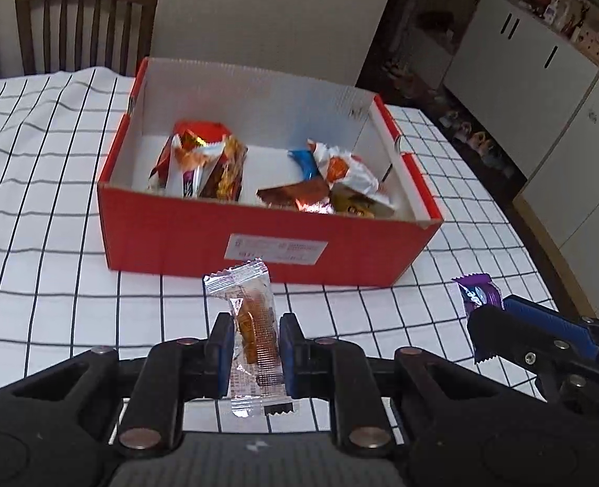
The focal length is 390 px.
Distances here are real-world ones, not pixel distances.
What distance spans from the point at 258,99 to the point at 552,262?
2.016 metres

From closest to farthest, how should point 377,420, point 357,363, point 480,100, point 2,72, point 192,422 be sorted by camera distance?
1. point 377,420
2. point 357,363
3. point 192,422
4. point 2,72
5. point 480,100

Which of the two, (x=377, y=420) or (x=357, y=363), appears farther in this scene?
(x=357, y=363)

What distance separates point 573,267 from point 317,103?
1.915 metres

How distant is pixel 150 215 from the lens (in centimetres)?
26.5

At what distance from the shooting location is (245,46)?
1.166m

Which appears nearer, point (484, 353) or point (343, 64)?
point (484, 353)

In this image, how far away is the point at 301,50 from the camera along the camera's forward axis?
123.7 cm

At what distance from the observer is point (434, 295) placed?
415 mm

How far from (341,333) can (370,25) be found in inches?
48.65

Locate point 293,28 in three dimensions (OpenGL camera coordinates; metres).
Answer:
(-0.006, 0.712, -1.163)

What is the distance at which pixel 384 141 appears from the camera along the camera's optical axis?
418mm

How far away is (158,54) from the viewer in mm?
1086

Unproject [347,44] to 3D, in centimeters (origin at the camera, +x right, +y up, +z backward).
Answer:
(18.7, 70.3, -126.8)

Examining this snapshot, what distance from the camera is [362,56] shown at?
1.330m

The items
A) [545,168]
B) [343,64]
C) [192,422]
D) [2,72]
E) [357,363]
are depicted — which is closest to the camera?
[357,363]

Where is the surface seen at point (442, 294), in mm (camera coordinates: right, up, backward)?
(161, -57, -420)

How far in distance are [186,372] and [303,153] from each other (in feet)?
1.309

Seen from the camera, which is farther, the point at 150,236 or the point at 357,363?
the point at 150,236

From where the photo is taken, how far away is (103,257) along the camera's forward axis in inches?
12.83

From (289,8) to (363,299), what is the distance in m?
1.081

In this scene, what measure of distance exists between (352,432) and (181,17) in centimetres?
124.4

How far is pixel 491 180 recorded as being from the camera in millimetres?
2154
